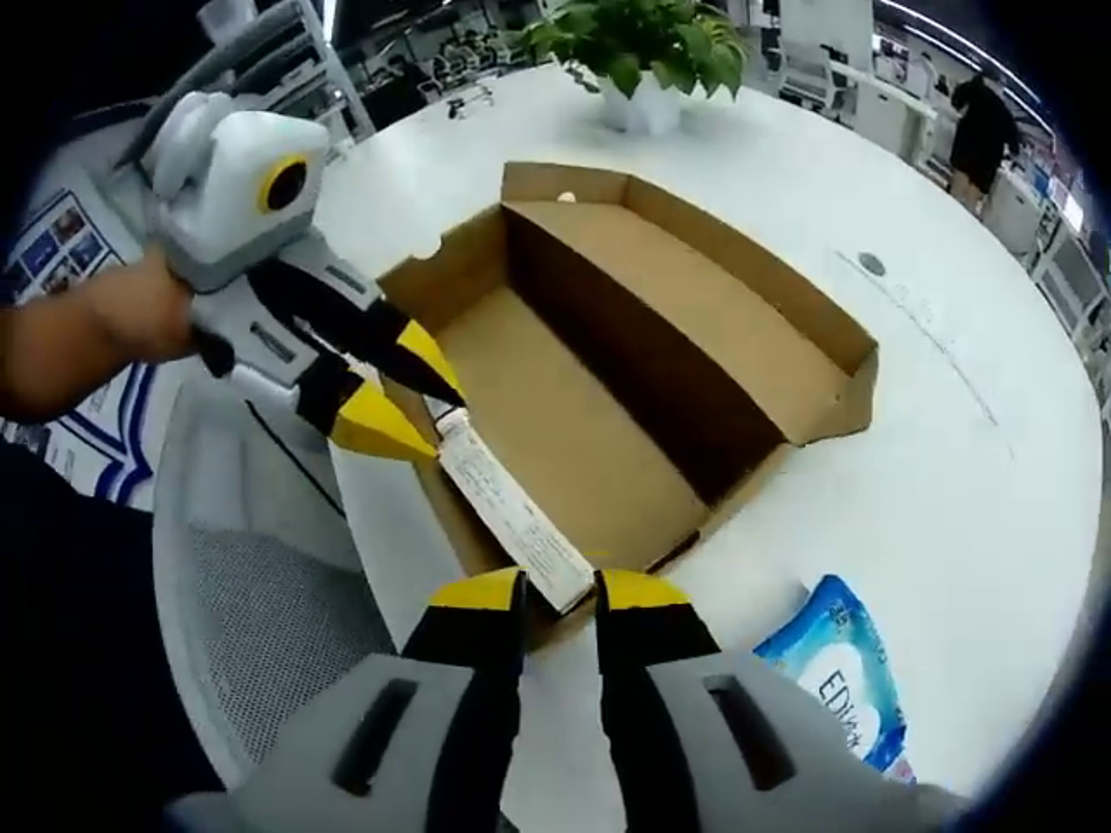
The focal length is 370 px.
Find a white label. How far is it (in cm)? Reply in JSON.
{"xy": [561, 573], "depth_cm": 16.0}
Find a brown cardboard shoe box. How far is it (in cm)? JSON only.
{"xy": [643, 356], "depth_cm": 22.7}
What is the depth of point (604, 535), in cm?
22.3
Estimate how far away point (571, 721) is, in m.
0.17
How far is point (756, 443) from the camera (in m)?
0.16
